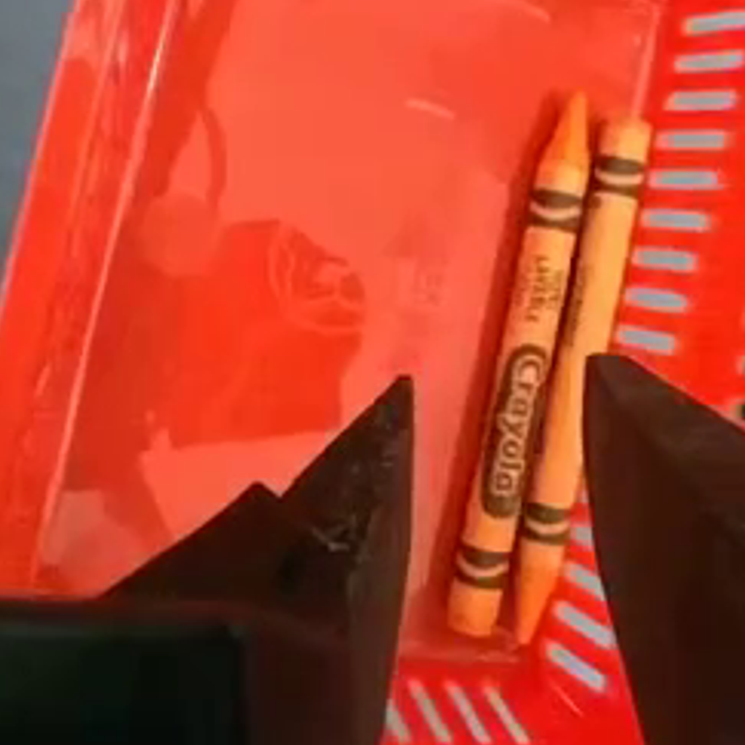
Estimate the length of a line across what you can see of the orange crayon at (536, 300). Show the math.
Actual span ≈ 9.4 cm
Opposite edges: (470, 632), (578, 97)
Apparent span = √((578 − 470)² + (632 − 97)²) = 546 px
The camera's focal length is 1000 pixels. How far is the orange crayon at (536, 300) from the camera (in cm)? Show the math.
Depth = focal length × actual span ÷ apparent span = 1000 × 9.4 ÷ 546 = 17.2 cm
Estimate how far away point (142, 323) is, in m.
0.151
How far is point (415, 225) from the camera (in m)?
0.168
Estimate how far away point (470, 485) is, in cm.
17.4
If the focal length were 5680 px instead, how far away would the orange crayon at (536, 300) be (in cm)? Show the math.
Depth = focal length × actual span ÷ apparent span = 5680 × 9.4 ÷ 546 = 97.8 cm
